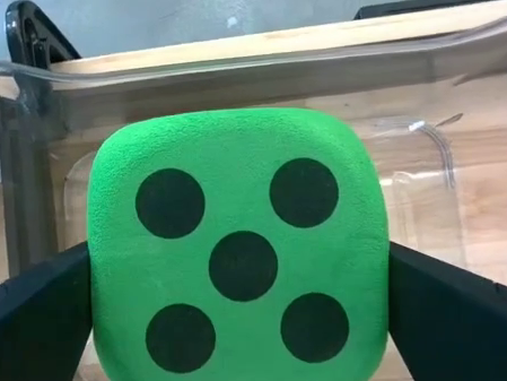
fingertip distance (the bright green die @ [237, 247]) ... 2.4 centimetres
